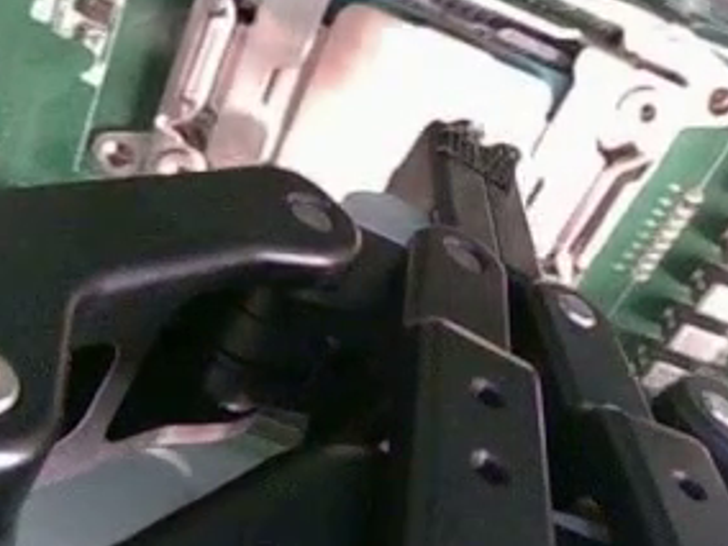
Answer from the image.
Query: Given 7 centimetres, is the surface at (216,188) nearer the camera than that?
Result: No
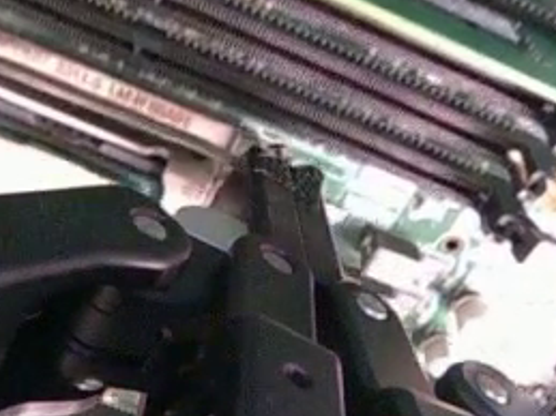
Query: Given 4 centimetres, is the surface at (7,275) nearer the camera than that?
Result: No
